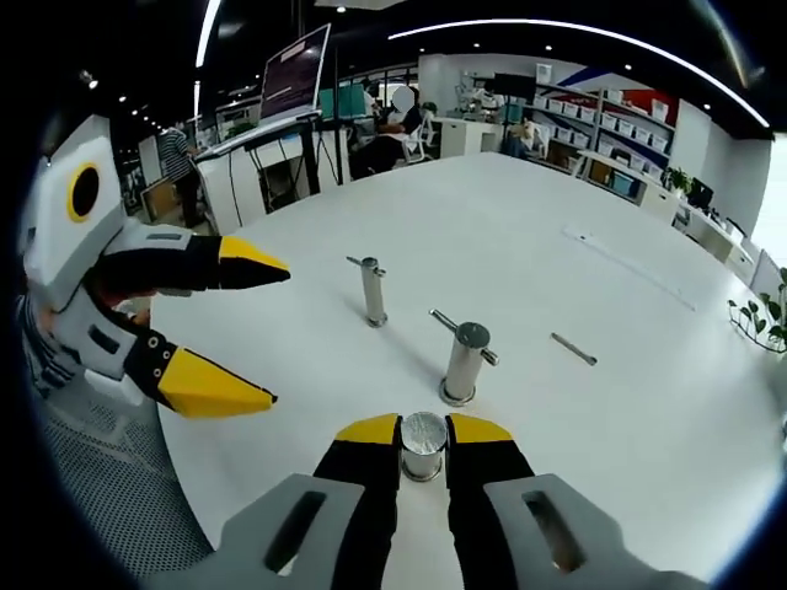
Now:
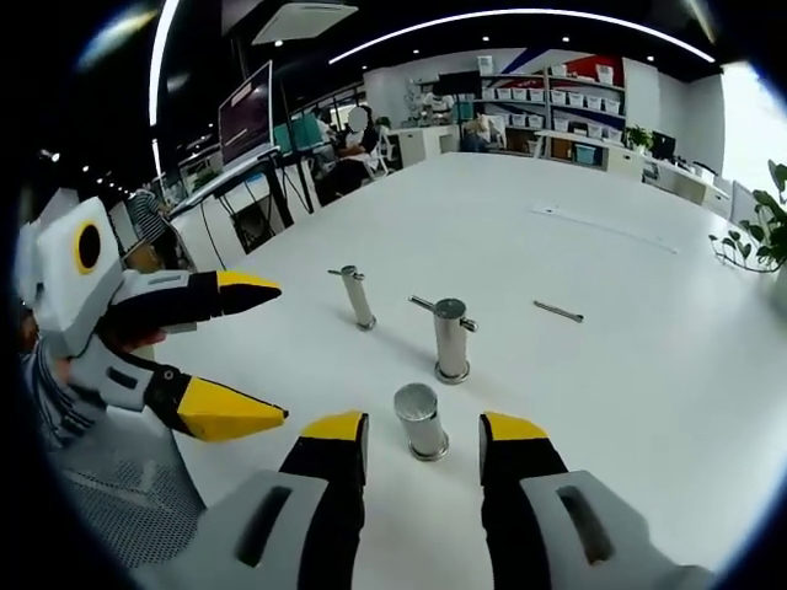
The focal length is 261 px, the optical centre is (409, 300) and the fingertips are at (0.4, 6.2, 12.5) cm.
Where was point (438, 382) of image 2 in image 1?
[440, 401]
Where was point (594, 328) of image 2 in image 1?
[604, 374]
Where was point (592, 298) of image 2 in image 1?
[607, 341]
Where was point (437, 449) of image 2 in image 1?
[429, 471]
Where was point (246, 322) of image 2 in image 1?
[247, 297]
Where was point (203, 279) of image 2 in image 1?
[204, 245]
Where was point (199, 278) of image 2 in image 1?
[200, 243]
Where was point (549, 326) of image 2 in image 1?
[562, 364]
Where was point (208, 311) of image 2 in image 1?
[205, 282]
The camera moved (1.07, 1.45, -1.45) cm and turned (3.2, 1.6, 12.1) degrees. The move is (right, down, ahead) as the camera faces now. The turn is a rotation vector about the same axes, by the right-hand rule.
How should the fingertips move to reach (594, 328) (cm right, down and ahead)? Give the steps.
In image 1: (604, 374)
Lens distortion: too large to triangulate
Estimated depth ≈ 19.5 cm
Right of the camera ≈ 17.0 cm
Down from the camera ≈ 2.6 cm
From the fingertips = (right, down, depth) - fingertips = (17.0, 2.6, 19.5) - (0.4, 6.2, 12.5) = (16.6, -3.6, 7.0) cm
Would closing now pinch that exact spot? no
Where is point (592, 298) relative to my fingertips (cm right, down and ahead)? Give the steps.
In image 1: (607, 341)
Lens distortion: too large to triangulate
Estimated depth ≈ 22.4 cm
Right of the camera ≈ 19.1 cm
Down from the camera ≈ -0.2 cm
From the fingertips = (right, down, depth) - fingertips = (19.1, -0.2, 22.4) - (0.4, 6.2, 12.5) = (18.7, -6.4, 9.9) cm
Would closing now pinch that exact spot? no
